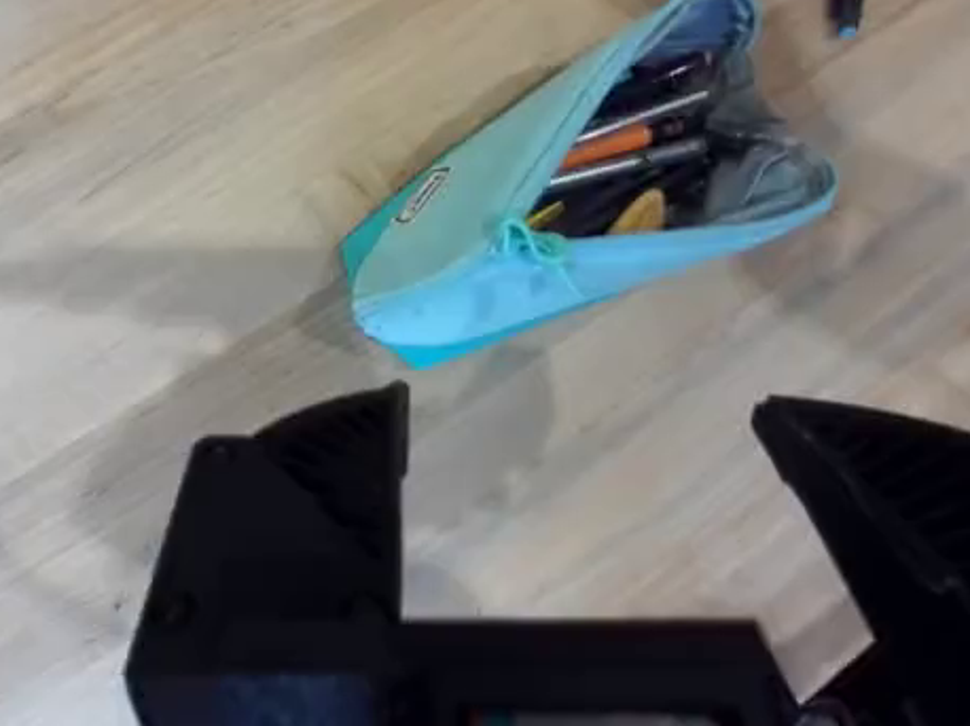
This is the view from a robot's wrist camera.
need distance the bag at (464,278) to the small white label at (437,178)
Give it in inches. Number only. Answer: 2.6
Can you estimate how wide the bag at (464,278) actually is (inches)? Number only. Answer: 3.8
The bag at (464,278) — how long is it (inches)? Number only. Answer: 8.9
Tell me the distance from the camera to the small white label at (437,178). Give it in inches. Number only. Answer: 14.0
